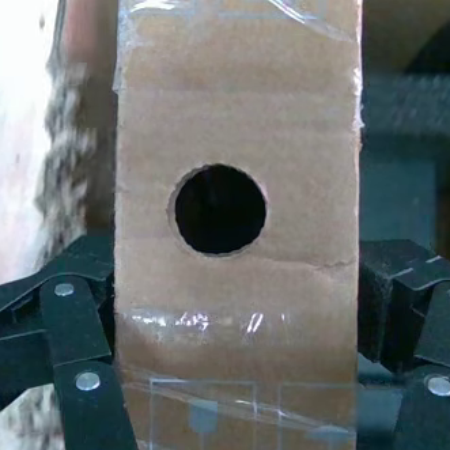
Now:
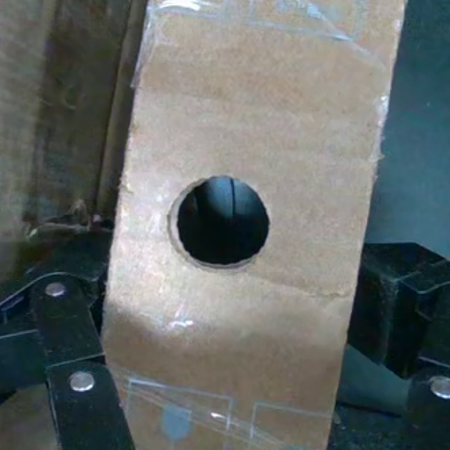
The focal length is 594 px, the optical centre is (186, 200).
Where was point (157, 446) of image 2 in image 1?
[186, 442]
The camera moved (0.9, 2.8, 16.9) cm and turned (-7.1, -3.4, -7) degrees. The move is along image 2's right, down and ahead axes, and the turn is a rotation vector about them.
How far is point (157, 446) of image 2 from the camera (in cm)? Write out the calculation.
In image 1: (186, 442)
Lens distortion: small
Corrected for the turn = (186, 442) rotated by (7.1, 3.4, 7) degrees = (197, 361)
Shift in y = 361 - 446 = -85 px
Pixels from centre = 361 - 200 = 161 px
Depth = (focal length * move down - pixels from centre * move ahead) / shift = (594 * 2.8 - 161 * 16.9) / (-85) = (1663.2 - 2720.9) / (-85) = -1057.7 / (-85) = 12.4 cm
